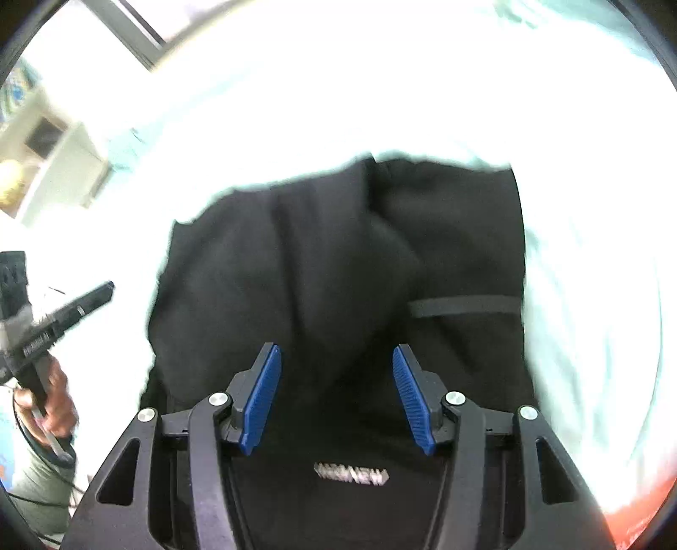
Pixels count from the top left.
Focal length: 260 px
Compare the depth of the point at (156,229) and the black garment at (338,253); which is closer to the camera?
The black garment at (338,253)
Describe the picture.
A gripper with blue-padded fingers is over a crumpled black garment on pale fabric, while a hand holds another device at the left.
delta depth the point at (154,108) vs the point at (203,164)?
0.210 meters
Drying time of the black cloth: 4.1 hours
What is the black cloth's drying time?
4.1 hours
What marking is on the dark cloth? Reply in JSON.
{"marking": "small line of lettering", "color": "white"}
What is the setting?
a bed or similar surface with pale, rumpled fabric
